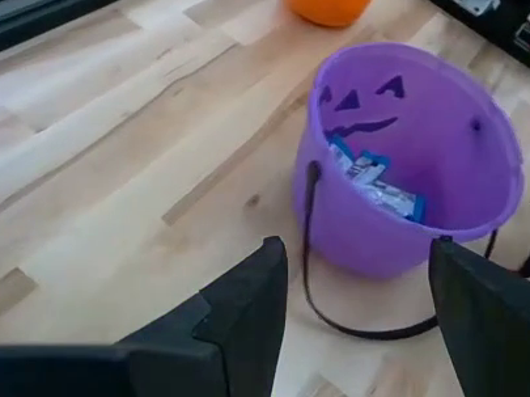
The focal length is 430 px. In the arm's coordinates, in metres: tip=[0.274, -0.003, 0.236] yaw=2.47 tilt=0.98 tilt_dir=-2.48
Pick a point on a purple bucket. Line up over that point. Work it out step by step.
Purple bucket: at (410, 110)
Where the gripper would land: (226, 392)
Error right in the picture ≈ 0.133 m
Error up in the picture ≈ 0.239 m
Picture right, in the arm's axes = (cos(yaw), sin(yaw)) = (cos(2.47), sin(2.47)) = (-0.783, 0.622)
Picture up, in the arm's axes = (-sin(yaw), cos(yaw)) = (-0.622, -0.783)
Move = error right · picture right + error up · picture up = 0.133 · (-0.783, 0.622) + 0.239 · (-0.622, -0.783) = (-0.253, -0.104) m
New position = tip + move = (0.274, -0.003) + (-0.253, -0.104) = (0.021, -0.107) m
Distance to move = √((-0.253)² + (-0.104)²) = 0.274 m
Lined up before the move (within 0.02 m)? 0.274 ≥ 0.02, so no
